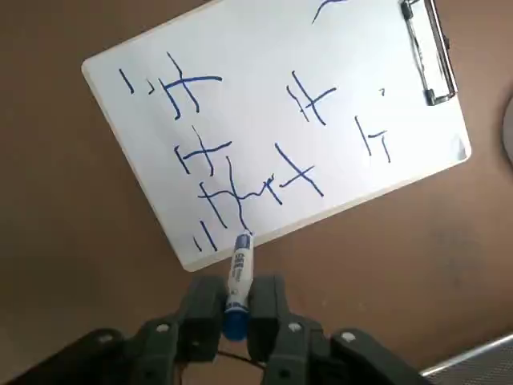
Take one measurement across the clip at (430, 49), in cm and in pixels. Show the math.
Actual span ≈ 2.8 cm
Endpoints: (414, 54), (444, 45)
Span in pixels = √((444 - 414)² + (54 - 45)²) = 31 px
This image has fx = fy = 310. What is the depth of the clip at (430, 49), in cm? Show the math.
Distance = focal length · actual span / span in pixels = 310 · 2.8 / 31 = 28.0 cm
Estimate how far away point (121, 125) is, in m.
0.289
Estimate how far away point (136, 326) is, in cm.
33.7
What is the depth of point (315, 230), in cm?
31.8
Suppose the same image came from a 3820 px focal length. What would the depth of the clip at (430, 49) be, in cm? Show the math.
Distance = focal length · actual span / span in pixels = 3820 · 2.8 / 31 = 345.0 cm
